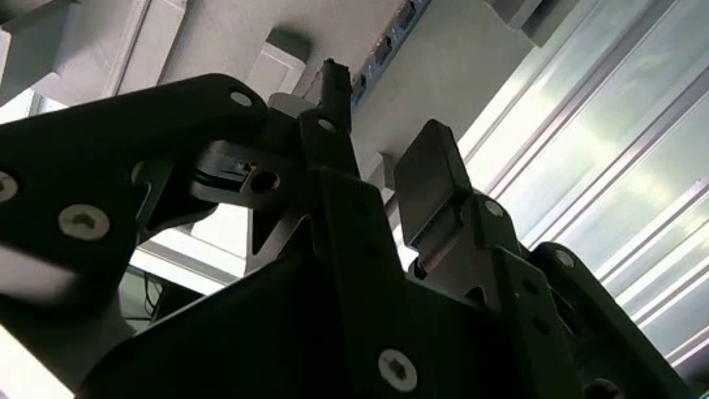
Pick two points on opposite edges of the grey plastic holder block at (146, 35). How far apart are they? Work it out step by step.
Actual span ≈ 1.7 cm
Edges: (126, 28), (173, 46)
Span in the image = √((173 − 126)² + (46 − 28)²) = 50 px
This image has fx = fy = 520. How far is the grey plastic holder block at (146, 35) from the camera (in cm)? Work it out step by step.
Distance = focal length × actual span / span in the image = 520 × 1.7 / 50 = 17.7 cm
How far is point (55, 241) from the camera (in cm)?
6.4
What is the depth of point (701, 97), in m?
0.21
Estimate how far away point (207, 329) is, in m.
0.07
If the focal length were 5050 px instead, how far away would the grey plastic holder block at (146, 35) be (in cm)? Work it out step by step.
Distance = focal length × actual span / span in the image = 5050 × 1.7 / 50 = 171.7 cm
